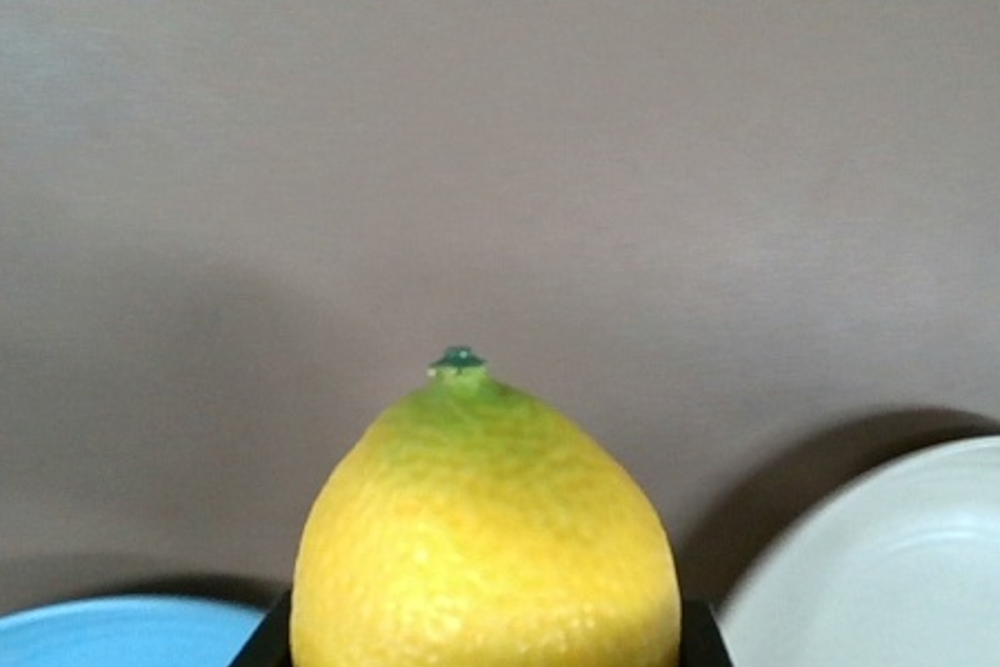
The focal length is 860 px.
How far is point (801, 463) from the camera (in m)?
0.274
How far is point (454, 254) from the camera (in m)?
0.244
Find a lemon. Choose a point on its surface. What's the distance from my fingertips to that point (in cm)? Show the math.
Where the fingertips would meet: at (495, 660), depth ~ 16.4 cm
Lemon: at (485, 608), depth ~ 11.6 cm
Forward = object depth - fingertip depth = 11.6 - 16.4 = -4.8 cm
Right of the fingertips ~ 0.2 cm
Down from the fingertips ~ -2.5 cm
Total distance = sqrt(forward**2 + right**2 + down**2) = sqrt((-4.8)**2 + 0.2**2 + (-2.5)**2) = 5.4 cm
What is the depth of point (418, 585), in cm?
11.7
